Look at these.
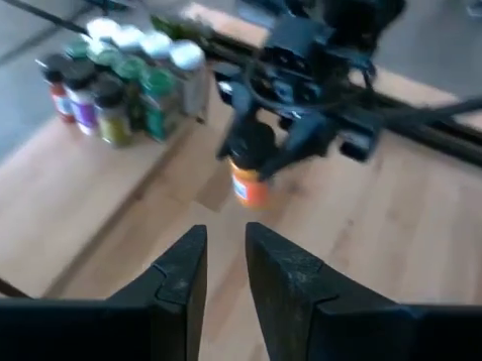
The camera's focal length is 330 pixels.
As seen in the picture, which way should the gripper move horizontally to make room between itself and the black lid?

Right.

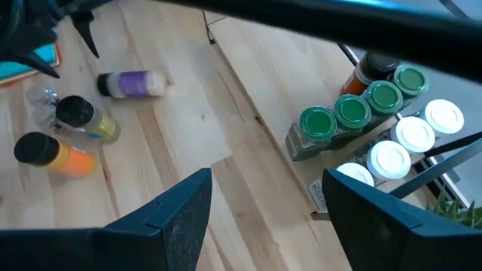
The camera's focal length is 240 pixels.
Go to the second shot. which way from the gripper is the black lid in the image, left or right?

Left.

